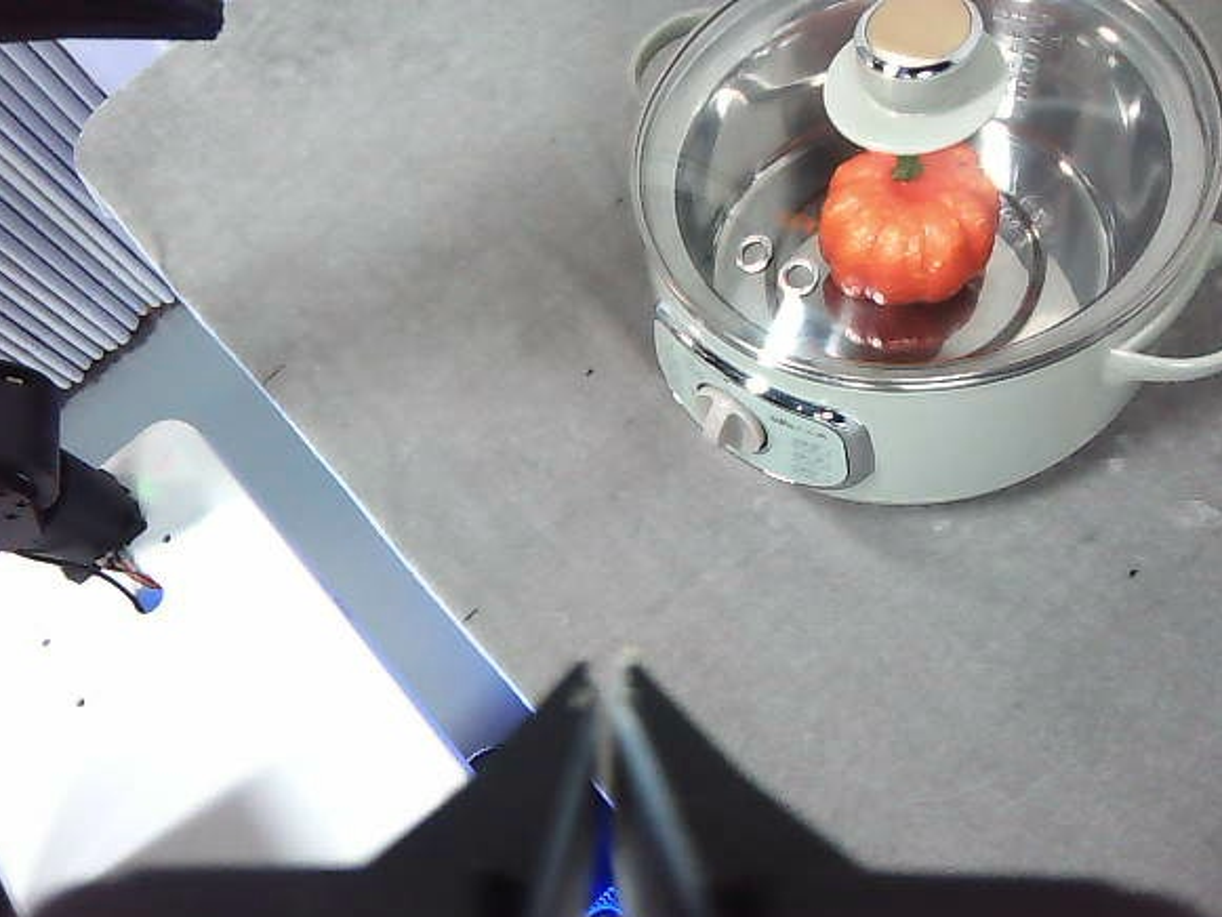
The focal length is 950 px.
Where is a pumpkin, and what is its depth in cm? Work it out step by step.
Location: (909, 221)
Endpoints: (818, 233), (998, 221)
Span in pixels = sqrt((998 - 818)^2 + (233 - 221)^2) = 180 px
Physical span: about 8.0 cm
Depth = focal length * physical span / span in pixels = 950 * 8.0 / 180 = 42.2 cm
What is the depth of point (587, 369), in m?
0.562
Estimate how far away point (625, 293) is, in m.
0.577
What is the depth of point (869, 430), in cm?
39.4
